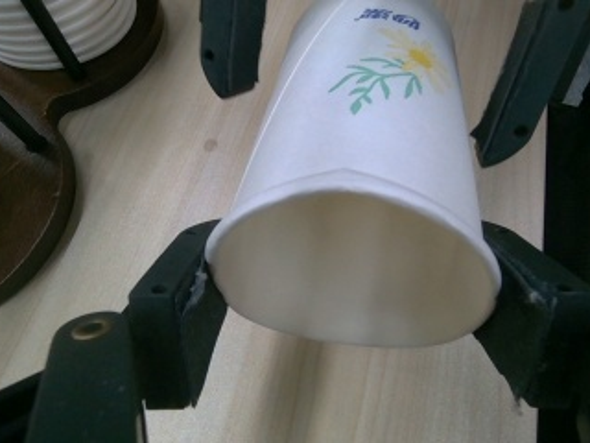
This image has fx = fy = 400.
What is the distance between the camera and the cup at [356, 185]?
5.6 cm

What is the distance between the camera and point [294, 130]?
6.7 cm

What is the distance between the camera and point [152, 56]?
20.0 cm

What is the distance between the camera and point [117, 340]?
6.1 cm

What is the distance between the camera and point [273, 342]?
14.9 cm

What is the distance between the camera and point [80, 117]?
18.4 cm

